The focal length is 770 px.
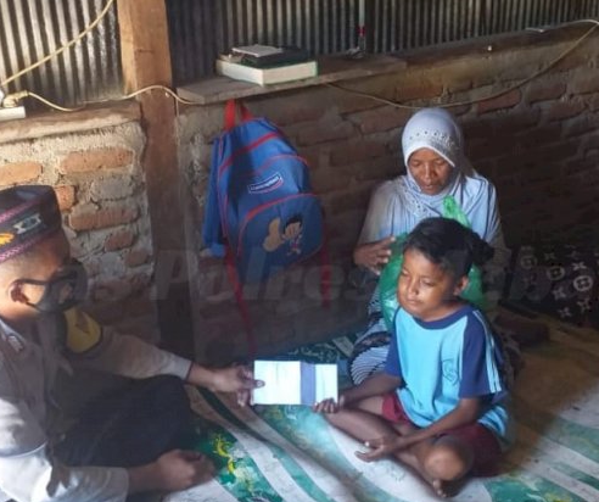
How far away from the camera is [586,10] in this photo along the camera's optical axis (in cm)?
308

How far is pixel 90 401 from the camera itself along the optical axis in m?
2.02

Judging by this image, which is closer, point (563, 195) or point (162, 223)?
point (162, 223)

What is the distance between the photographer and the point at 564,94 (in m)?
3.04

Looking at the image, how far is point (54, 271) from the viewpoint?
1.63 metres

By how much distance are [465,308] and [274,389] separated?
56cm

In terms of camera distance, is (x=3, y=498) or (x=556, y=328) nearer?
(x=3, y=498)

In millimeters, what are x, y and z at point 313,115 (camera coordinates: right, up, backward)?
(42, 422, -2448)

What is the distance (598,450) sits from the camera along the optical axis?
2.11 meters

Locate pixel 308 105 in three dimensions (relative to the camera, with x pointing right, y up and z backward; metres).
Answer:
(0.03, 0.45, -2.43)

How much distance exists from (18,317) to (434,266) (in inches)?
38.2

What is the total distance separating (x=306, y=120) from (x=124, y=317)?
828mm

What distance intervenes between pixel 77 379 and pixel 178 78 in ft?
2.96

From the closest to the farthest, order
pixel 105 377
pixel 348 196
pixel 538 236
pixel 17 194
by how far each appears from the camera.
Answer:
pixel 17 194 → pixel 105 377 → pixel 348 196 → pixel 538 236

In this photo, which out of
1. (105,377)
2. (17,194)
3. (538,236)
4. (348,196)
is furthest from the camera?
(538,236)

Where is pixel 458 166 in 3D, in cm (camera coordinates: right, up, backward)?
(48, 26, -243)

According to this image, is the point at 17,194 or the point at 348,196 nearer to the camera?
the point at 17,194

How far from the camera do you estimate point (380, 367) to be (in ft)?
7.52

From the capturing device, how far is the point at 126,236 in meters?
2.22

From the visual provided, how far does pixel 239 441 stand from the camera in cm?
206

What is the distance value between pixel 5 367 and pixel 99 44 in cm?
95

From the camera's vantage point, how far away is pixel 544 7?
296 centimetres

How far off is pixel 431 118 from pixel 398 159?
365 millimetres
